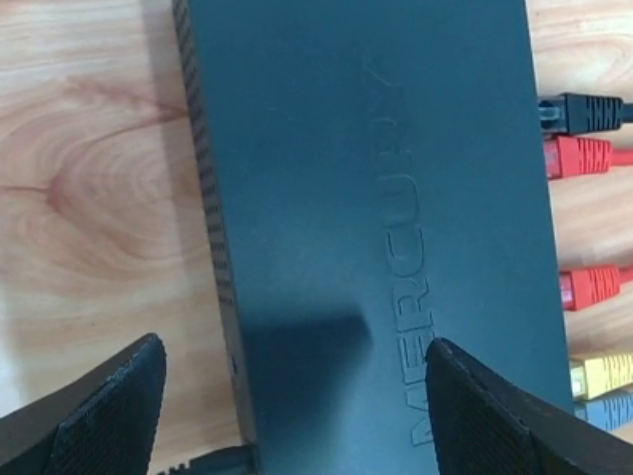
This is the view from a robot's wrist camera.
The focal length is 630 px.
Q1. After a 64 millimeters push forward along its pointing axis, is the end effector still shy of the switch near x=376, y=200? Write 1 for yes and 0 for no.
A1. 0

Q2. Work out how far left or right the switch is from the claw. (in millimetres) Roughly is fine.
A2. 22 millimeters to the right

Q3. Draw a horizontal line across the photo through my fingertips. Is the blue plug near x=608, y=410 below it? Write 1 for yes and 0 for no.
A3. 1

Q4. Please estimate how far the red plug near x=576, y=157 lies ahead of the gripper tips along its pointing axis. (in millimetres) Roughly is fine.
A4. 75 millimeters

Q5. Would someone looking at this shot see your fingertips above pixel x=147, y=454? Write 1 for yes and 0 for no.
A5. 1

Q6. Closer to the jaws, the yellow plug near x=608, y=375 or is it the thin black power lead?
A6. the thin black power lead

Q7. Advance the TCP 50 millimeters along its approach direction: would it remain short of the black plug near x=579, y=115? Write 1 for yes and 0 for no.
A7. 1

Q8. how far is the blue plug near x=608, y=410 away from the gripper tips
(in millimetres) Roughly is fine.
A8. 122 millimeters

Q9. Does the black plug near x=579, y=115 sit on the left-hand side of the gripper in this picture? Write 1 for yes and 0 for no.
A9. 0

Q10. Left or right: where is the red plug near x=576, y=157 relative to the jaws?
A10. right

